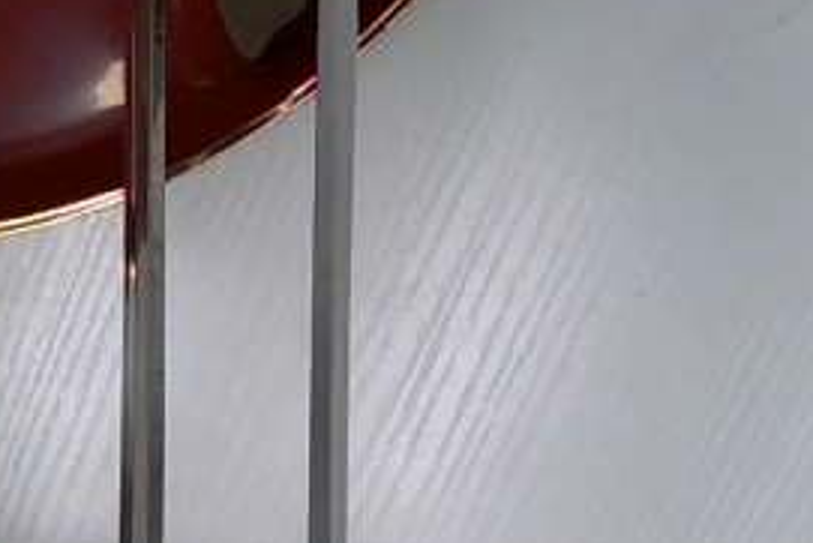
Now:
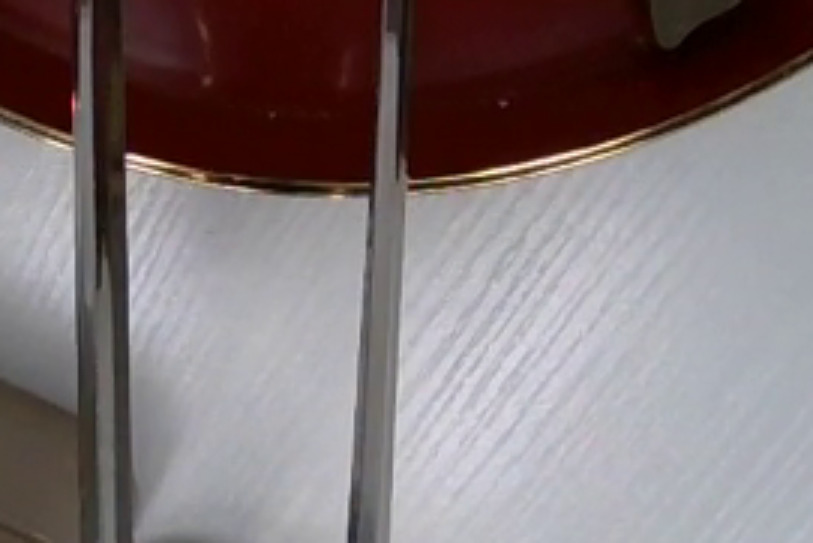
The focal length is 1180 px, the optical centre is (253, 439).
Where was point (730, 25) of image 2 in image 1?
[302, 29]
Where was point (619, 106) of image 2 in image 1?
[219, 116]
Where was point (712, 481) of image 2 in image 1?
[421, 430]
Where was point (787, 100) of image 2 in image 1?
[387, 83]
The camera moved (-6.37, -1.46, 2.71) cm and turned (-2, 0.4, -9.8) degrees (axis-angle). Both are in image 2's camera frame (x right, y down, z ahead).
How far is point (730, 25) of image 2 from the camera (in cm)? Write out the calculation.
Match in image 1: (302, 29)
Lens distortion: small
With the camera's turn undone = (302, 29) rotated by (2, -0.4, 9.8) degrees = (368, -3)
Parallax in x = 368 - 730 = -362 px
Pixels from centre = 368 - 253 = 115 px
Depth = (focal length · move right - pixels from centre · move ahead) / parallax = (1180 · (-6.37) - 115 · 2.71) / (-362) = (-7516.6 - 311.65) / (-362) = -7828.25 / (-362) = 21.6 cm
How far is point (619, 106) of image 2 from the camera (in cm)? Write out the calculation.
Match in image 1: (219, 116)
Lens distortion: small
With the camera's turn undone = (219, 116) rotated by (2, -0.4, 9.8) degrees = (270, 70)
Parallax in x = 270 - 619 = -349 px
Pixels from centre = 270 - 253 = 17 px
Depth = (focal length · move right - pixels from centre · move ahead) / parallax = (1180 · (-6.37) - 17 · 2.71) / (-349) = (-7516.6 - 46.07) / (-349) = -7562.67 / (-349) = 21.7 cm
